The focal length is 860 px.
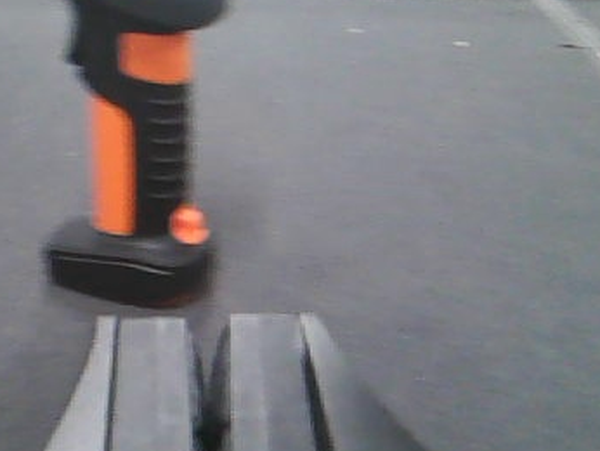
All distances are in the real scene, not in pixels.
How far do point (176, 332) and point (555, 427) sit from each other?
0.845 ft

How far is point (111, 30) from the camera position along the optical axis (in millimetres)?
316

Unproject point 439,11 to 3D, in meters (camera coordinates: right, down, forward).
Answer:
(0.134, -0.207, 0.827)

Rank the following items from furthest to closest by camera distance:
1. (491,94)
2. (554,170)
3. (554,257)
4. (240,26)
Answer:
(240,26), (491,94), (554,170), (554,257)

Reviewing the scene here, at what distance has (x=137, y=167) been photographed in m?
0.351

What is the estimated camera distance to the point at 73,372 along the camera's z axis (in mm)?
338

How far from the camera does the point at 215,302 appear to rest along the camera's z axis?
1.272 ft

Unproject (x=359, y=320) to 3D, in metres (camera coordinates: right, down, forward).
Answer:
(0.026, 0.040, 0.382)

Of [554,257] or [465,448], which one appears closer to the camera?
[465,448]

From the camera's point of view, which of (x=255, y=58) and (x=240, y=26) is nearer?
(x=255, y=58)

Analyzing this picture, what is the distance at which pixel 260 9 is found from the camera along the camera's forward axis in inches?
32.12

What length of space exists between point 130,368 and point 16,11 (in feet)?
2.503

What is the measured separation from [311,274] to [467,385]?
0.307ft

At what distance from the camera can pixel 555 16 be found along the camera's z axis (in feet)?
2.671

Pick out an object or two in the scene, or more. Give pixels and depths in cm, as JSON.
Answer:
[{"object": "scanner gun", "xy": [125, 68], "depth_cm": 32.5}]

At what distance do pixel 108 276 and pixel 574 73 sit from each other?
1.471 feet

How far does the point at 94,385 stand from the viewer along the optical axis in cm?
9.7

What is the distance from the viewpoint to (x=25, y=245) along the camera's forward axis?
0.418m
